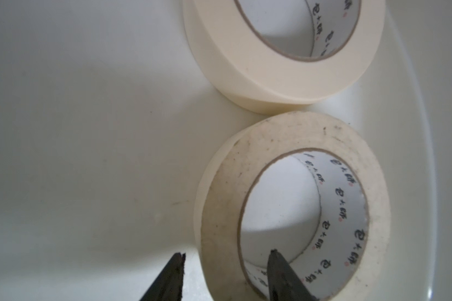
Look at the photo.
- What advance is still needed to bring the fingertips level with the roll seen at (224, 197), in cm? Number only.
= 0.7
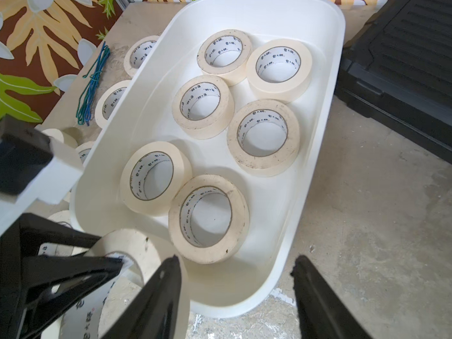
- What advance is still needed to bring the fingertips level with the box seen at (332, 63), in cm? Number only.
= 25.8
